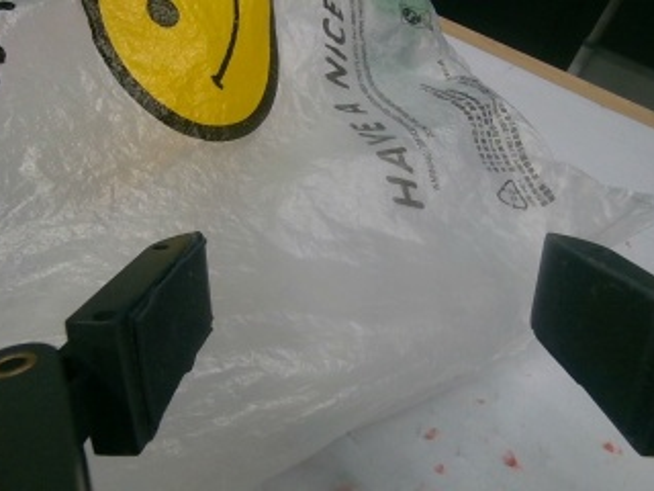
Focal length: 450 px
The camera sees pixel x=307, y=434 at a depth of 0.14 meters.
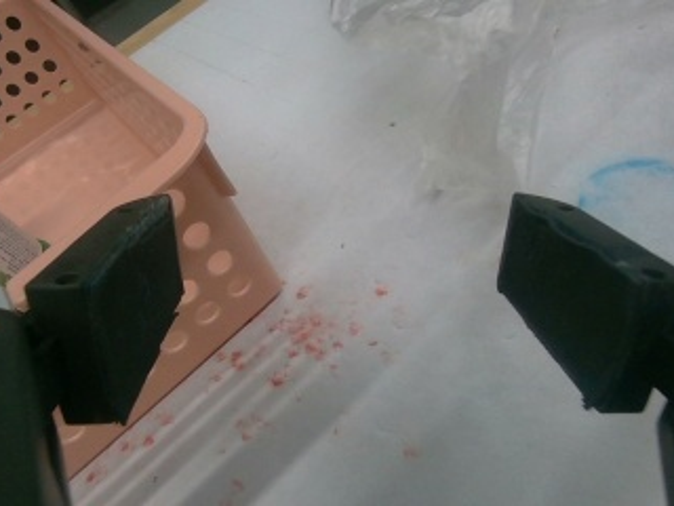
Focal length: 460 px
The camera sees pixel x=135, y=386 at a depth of 0.08 meters.
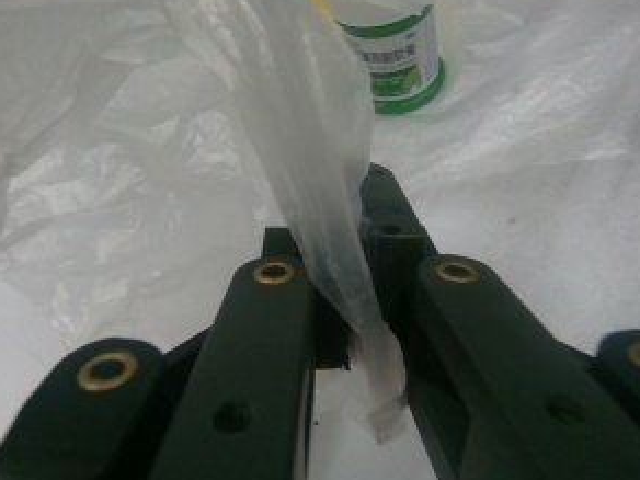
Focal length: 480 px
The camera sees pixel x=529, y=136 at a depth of 0.17 meters.
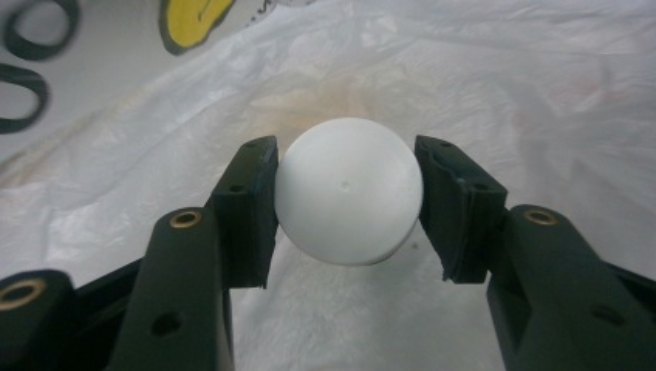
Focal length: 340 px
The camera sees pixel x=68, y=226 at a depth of 0.24 meters.
